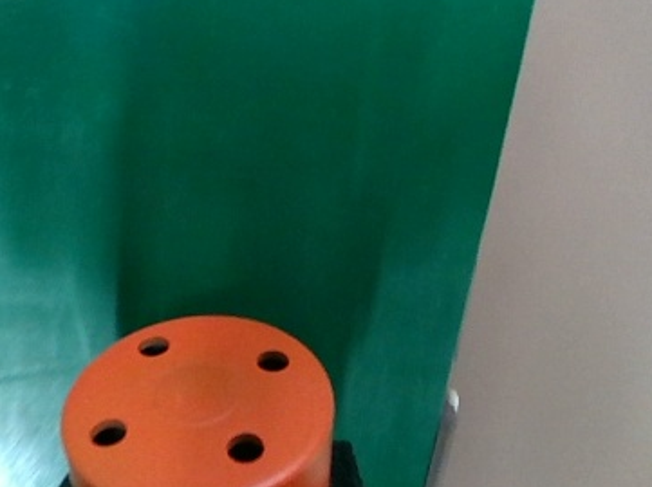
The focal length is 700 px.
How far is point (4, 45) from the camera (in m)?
0.138
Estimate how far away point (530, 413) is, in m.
0.284
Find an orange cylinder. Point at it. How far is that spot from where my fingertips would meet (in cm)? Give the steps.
Where the fingertips would meet: pixel (218, 479), depth ≈ 16.4 cm
Orange cylinder: pixel (197, 424), depth ≈ 11.0 cm
Ahead = object depth - fingertip depth = 11.0 - 16.4 = -5.4 cm
Right of the fingertips ≈ 0.0 cm
Down from the fingertips ≈ -2.9 cm
Total distance = √(ahead² + right² + down²) = √((-5.4)² + 0.0² + (-2.9)²) = 6.1 cm
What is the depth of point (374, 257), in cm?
16.3
